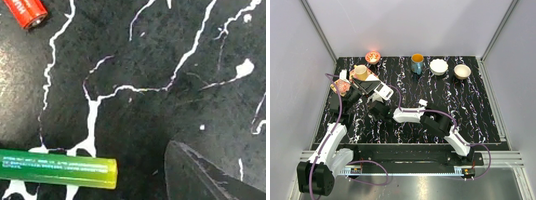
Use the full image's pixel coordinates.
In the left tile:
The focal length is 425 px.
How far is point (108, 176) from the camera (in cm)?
14.4
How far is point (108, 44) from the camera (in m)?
0.153
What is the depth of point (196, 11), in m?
0.153
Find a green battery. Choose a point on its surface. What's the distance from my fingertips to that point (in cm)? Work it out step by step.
Where the fingertips would meet: at (79, 156), depth ~ 14.9 cm
Green battery: at (55, 170), depth ~ 14.4 cm
Forward = object depth - fingertip depth = 14.4 - 14.9 = -0.5 cm
Right of the fingertips ~ -0.8 cm
Down from the fingertips ~ 0.4 cm
Straight-line distance = sqrt(forward**2 + right**2 + down**2) = sqrt((-0.5)**2 + (-0.8)**2 + 0.4**2) = 1.0 cm
